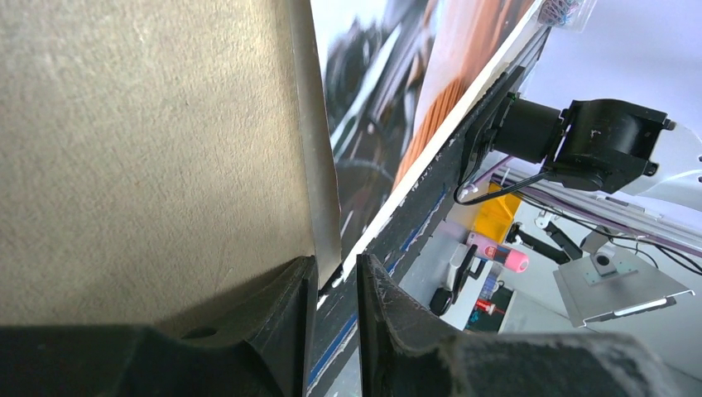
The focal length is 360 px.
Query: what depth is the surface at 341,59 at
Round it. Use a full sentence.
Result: Looking through the camera, the surface at 341,59 is about 0.10 m away.
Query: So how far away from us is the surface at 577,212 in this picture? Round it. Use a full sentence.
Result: Relative to the camera, the surface at 577,212 sits at a depth of 0.72 m.
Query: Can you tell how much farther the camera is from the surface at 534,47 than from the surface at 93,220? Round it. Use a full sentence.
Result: Relative to the surface at 93,220, the surface at 534,47 is further back by 0.45 m.
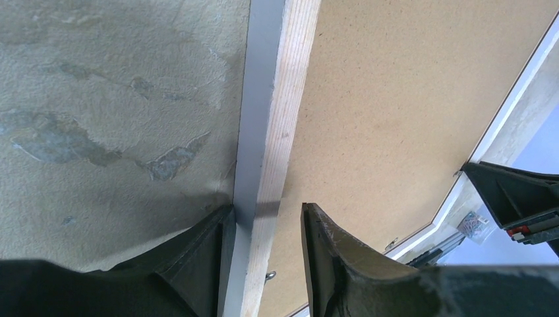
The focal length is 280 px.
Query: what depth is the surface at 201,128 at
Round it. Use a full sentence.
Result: Looking through the camera, the surface at 201,128 is about 0.12 m away.
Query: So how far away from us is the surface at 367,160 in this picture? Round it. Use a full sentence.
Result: Relative to the camera, the surface at 367,160 sits at a depth of 0.20 m.
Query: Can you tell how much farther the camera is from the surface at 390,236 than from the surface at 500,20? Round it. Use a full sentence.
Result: Relative to the surface at 500,20, the surface at 390,236 is further back by 0.12 m.
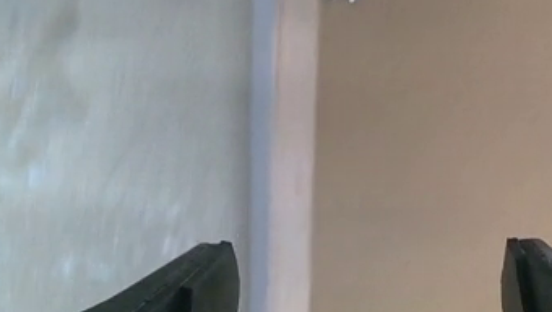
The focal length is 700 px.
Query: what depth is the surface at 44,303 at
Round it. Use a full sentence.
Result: Looking through the camera, the surface at 44,303 is about 0.23 m away.
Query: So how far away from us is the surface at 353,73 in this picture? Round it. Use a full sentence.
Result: Relative to the camera, the surface at 353,73 sits at a depth of 0.23 m.
